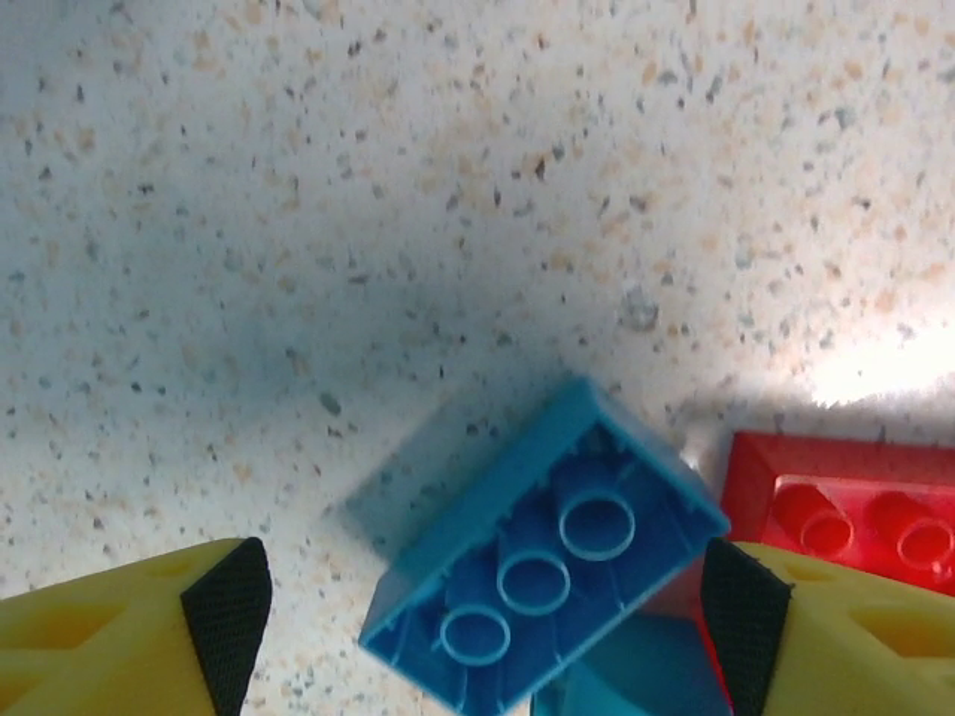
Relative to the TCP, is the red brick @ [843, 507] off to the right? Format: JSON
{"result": true}
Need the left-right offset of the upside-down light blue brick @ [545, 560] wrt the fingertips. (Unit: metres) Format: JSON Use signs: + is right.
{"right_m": 0.011}
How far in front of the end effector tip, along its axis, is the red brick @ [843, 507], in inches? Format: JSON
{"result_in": 0.4}
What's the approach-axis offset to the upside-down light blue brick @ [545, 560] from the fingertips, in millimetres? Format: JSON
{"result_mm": 10}
